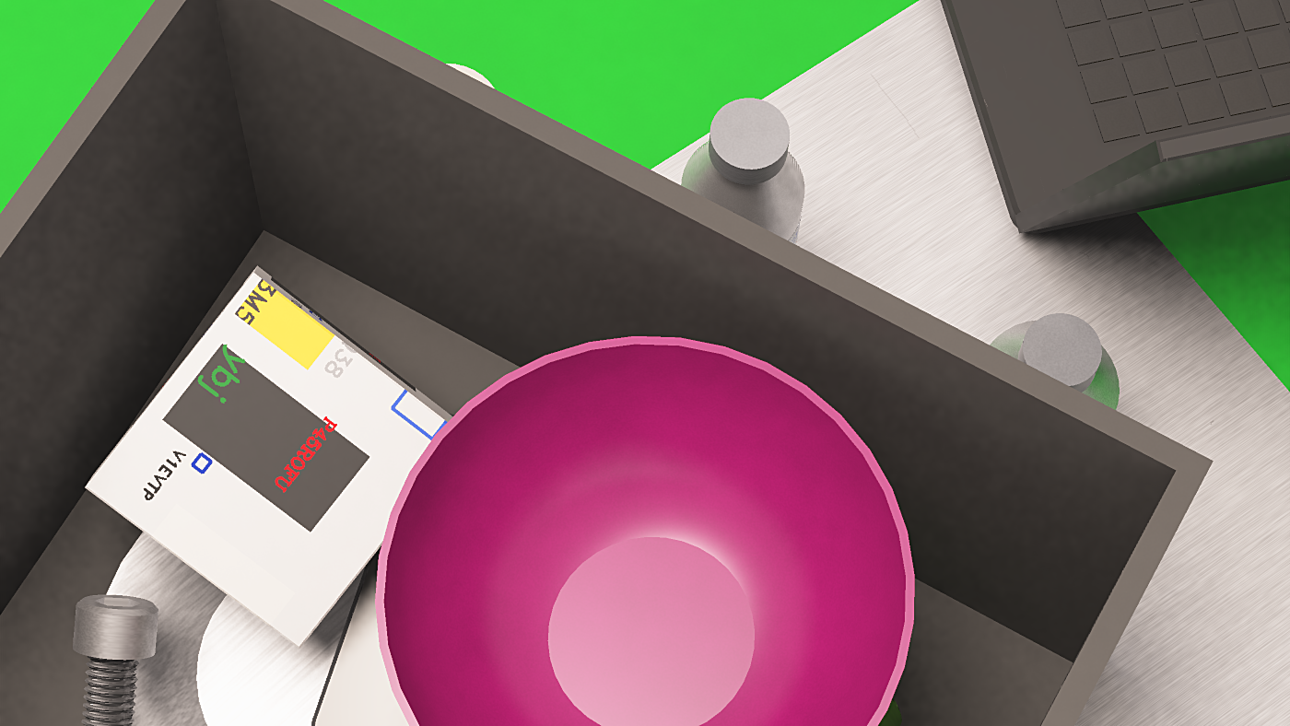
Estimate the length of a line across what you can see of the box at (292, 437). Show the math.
Actual span ~ 10.5 cm
Edge pixels: (192, 568), (362, 347)
Span in the image = sqrt((362 - 192)**2 + (568 - 347)**2) = 279 px
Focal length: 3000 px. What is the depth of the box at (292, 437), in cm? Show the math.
Distance from the camera = focal length * actual span / span in the image = 3000 * 10.5 / 279 = 112.9 cm
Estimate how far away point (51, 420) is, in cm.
114.2
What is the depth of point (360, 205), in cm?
118.4
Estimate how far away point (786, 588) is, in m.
1.075
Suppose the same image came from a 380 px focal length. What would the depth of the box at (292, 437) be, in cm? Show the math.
Distance from the camera = focal length * actual span / span in the image = 380 * 10.5 / 279 = 14.3 cm
